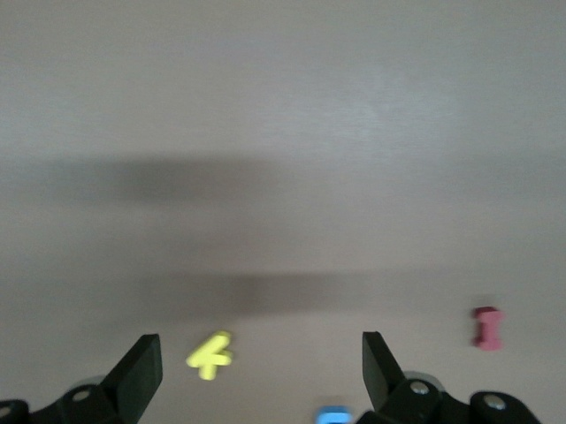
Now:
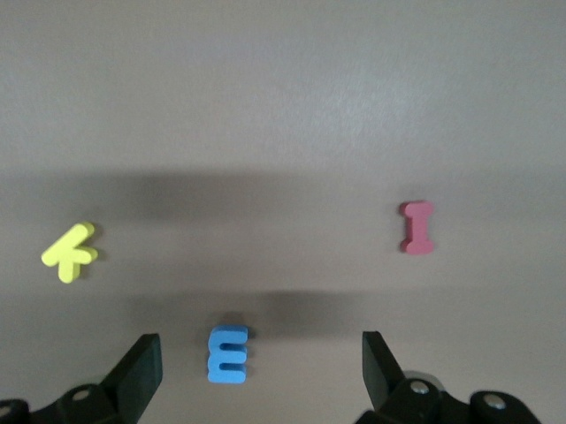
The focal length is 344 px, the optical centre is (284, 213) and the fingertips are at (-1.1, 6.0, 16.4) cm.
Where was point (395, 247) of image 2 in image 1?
[469, 343]
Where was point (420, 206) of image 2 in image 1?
[492, 314]
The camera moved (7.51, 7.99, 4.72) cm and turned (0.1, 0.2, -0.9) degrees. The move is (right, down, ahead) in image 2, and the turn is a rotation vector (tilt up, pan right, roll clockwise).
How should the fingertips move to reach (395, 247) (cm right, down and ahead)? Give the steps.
Match in image 1: (469, 343)
Lens distortion: small
With the camera's turn undone = (469, 343) rotated by (-0.1, -0.2, 0.9) degrees = (466, 346)
Parallax in y = 346 − 247 = 99 px
Pixels from centre = 346 − 213 = 133 px
Depth = (focal length × move down − pixels from centre × move ahead) ÷ parallax = (344 × 7.99 − 133 × 4.72) ÷ 99 = (2748.56 − 627.76) ÷ 99 = 2120.8 ÷ 99 = 21.4 cm
Right of the camera = (x − centre x) × depth ÷ focal length = (395 − 284) × 21.4 ÷ 344 = 6.9 cm
Down from the camera = (y − centre y) × depth ÷ focal length = (247 − 213) × 21.4 ÷ 344 = 2.1 cm
Offset = (right, down, depth) − fingertips = (6.9, 2.1, 21.4) − (-1.1, 6.0, 16.4) = (8.0, -3.9, 5.0) cm
Between the fingers? no
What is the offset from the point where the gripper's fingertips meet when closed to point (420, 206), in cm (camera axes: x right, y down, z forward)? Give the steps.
Match in image 1: (492, 314)
Lens distortion: small
With the camera's turn undone = (492, 314) rotated by (-0.1, -0.2, 0.9) degrees = (489, 318)
Parallax in y = 318 − 206 = 112 px
Pixels from centre = 318 − 213 = 105 px
Depth = (focal length × move down − pixels from centre × move ahead) ÷ parallax = (344 × 7.99 − 105 × 4.72) ÷ 112 = (2748.56 − 495.6) ÷ 112 = 2252.96 ÷ 112 = 20.1 cm
Right of the camera = (x − centre x) × depth ÷ focal length = (420 − 284) × 20.1 ÷ 344 = 7.9 cm
Down from the camera = (y − centre y) × depth ÷ focal length = (206 − 213) × 20.1 ÷ 344 = -0.4 cm
Offset = (right, down, depth) − fingertips = (7.9, -0.4, 20.1) − (-1.1, 6.0, 16.4) = (9.0, -6.4, 3.7) cm
Between the fingers? no
